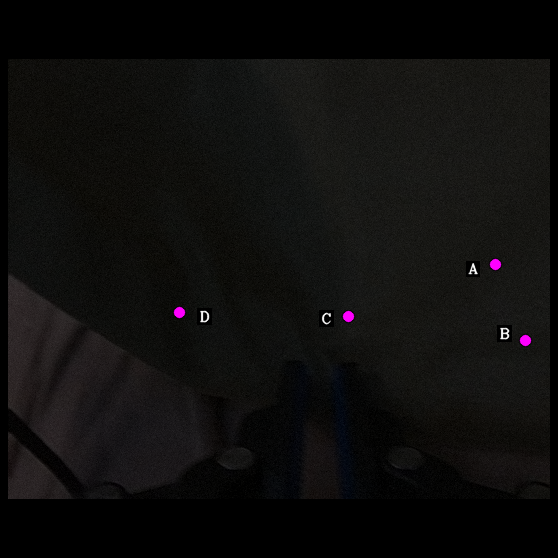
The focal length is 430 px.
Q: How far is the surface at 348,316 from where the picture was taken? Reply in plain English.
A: The surface at 348,316 lies at roughly 13.9 centimetres from the camera.
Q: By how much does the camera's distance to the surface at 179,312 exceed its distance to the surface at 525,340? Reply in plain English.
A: The depth of the surface at 179,312 minus the depth of the surface at 525,340 comes out to 5.8 centimetres.
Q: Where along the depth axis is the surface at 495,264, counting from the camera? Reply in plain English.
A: The estimated depth of the surface at 495,264 from the camera is 11.7 centimetres.
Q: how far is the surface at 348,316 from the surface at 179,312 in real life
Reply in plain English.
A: The distance from the surface at 179,312 to the surface at 348,316 is 6.4 centimetres.
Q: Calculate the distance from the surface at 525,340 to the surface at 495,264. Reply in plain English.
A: The surface at 495,264 lies at a distance from the surface at 525,340 of about 2.4 centimetres.
